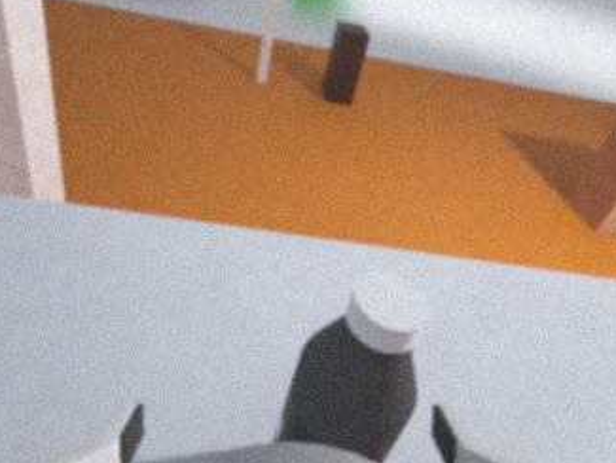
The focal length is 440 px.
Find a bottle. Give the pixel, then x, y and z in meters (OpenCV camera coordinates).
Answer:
(359,372), at (0.020, 0.054, 0.179)

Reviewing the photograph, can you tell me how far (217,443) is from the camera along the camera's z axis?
28.2 cm

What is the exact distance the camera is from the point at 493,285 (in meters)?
0.459

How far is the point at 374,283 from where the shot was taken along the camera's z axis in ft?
0.594

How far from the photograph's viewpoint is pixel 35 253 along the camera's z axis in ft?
1.190

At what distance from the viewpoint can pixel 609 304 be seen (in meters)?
0.475

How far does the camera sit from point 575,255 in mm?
2206

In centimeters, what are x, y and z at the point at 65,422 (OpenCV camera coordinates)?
(-14.5, 11.2, 27.1)

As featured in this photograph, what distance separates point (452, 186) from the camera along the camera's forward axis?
2.495m

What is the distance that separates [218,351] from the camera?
331mm
